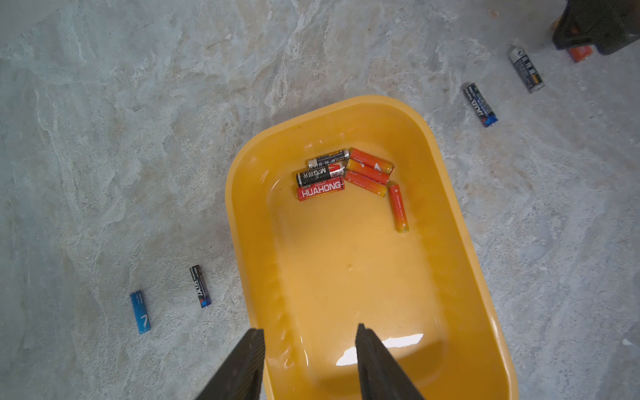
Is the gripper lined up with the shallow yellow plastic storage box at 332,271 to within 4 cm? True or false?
False
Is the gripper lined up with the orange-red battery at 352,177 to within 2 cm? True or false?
False
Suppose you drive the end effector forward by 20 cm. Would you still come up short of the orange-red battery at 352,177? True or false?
False
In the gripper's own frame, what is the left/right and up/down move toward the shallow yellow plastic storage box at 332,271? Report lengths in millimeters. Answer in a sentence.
Aligning the claw with the shallow yellow plastic storage box at 332,271 in the gripper frame takes 19 mm right and 64 mm down.
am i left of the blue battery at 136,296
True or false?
False
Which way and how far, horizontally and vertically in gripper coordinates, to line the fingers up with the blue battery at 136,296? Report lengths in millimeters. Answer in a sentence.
To center the blue battery at 136,296 on the tool axis, the gripper moves 189 mm left and 101 mm down.
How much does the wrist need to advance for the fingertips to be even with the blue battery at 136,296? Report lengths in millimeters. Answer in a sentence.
Counting only the direction the gripper points, the blue battery at 136,296 is ahead of the jaw tips by 112 mm.
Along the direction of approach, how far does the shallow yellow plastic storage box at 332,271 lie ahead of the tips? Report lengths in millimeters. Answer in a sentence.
The axial distance from the jaws to the shallow yellow plastic storage box at 332,271 is 107 mm.
